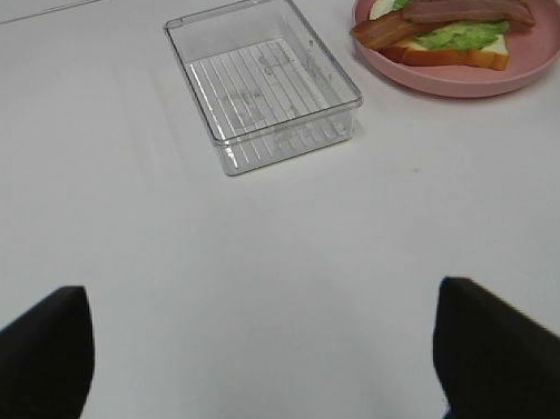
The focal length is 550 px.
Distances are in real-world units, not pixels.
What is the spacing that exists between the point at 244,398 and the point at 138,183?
8.22 inches

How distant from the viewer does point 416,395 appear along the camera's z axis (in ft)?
1.16

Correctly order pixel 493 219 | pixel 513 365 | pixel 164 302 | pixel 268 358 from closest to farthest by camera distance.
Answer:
pixel 513 365 → pixel 268 358 → pixel 164 302 → pixel 493 219

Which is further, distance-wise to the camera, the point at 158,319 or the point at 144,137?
the point at 144,137

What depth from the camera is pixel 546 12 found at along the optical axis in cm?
56.0

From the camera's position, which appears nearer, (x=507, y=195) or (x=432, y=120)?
(x=507, y=195)

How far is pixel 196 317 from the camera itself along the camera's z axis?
39.2cm

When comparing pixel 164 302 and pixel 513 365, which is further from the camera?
pixel 164 302

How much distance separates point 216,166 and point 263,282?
0.414 feet

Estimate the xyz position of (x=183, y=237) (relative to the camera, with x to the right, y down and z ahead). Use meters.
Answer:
(-0.077, 0.022, 0.436)

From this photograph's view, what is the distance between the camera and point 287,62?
1.863ft

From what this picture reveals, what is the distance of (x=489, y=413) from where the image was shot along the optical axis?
102 millimetres

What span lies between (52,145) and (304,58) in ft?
0.86

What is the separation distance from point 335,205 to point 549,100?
23.3cm

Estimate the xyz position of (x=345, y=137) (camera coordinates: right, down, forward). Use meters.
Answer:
(0.059, -0.065, 0.492)

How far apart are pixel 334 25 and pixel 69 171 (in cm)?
32.6

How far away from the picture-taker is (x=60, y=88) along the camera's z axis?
21.85 inches

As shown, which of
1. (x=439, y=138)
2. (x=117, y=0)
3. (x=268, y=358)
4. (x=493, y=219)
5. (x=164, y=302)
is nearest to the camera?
(x=268, y=358)

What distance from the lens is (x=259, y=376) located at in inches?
14.35

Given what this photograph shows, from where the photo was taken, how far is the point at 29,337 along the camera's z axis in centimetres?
9.3

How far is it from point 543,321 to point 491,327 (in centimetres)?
32.1

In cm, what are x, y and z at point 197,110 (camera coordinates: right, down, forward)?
(-8.1, -9.7, 53.0)

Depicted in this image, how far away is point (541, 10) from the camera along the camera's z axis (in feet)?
1.86
